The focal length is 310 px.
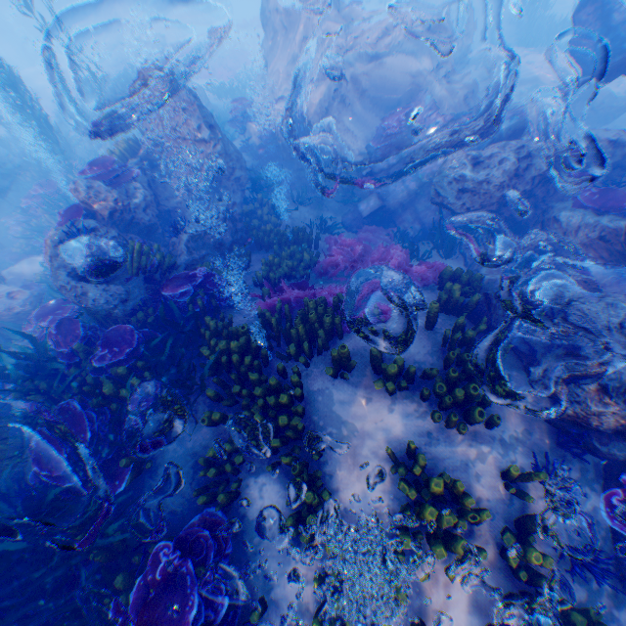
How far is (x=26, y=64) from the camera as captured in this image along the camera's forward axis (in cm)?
3544

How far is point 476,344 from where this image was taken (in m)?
5.08

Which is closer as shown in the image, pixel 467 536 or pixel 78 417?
pixel 467 536

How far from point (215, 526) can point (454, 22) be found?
2291cm

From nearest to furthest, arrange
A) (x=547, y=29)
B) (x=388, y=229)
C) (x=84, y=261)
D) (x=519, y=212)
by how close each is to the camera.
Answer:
(x=84, y=261) < (x=519, y=212) < (x=388, y=229) < (x=547, y=29)

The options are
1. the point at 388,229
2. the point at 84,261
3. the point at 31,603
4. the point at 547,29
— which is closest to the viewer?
the point at 31,603

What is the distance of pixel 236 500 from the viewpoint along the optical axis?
485 centimetres

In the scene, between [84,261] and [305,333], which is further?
[84,261]

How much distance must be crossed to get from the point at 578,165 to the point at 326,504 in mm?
10043

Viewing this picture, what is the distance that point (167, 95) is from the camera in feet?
30.6

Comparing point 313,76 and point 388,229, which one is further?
point 313,76

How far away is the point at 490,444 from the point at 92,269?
790 cm

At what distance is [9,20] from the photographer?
111ft

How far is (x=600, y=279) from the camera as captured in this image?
22.9 ft

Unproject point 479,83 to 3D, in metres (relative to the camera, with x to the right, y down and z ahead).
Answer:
(6.30, -8.67, 11.83)

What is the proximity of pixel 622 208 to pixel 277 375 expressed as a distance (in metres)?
8.44

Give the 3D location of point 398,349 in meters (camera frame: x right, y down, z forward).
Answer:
(1.57, 0.67, 5.75)

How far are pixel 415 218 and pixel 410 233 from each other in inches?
20.2

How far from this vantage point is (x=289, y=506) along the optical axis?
468 cm

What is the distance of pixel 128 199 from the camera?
852cm

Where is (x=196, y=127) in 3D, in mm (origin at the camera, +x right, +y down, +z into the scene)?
(-3615, -5732, 9680)

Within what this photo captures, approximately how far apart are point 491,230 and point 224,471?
857 cm

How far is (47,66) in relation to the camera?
2948cm
